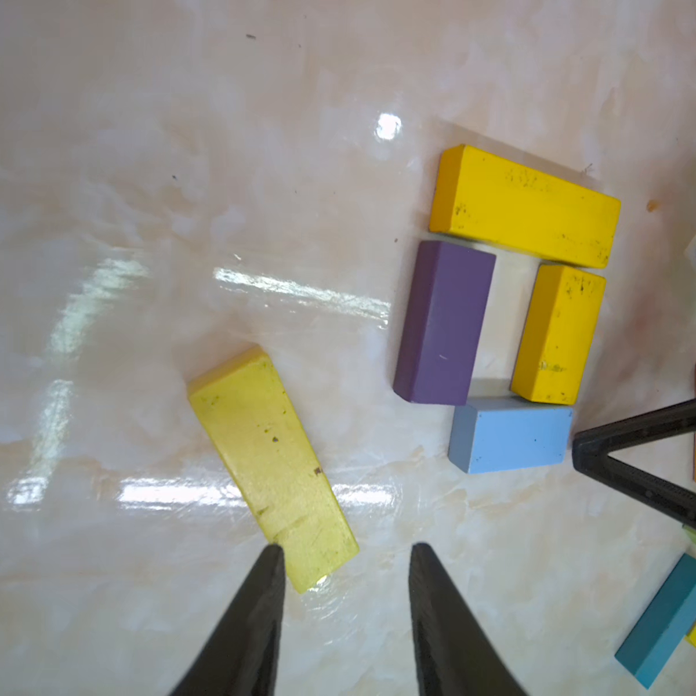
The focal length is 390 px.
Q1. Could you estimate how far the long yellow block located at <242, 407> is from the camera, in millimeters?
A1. 130 mm.

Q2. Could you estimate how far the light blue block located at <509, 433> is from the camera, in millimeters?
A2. 176 mm.

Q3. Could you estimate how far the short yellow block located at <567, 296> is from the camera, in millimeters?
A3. 175 mm.

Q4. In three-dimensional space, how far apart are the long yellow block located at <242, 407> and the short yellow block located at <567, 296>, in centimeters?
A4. 14.7 cm.

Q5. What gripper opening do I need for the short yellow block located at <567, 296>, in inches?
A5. 1.3 in.

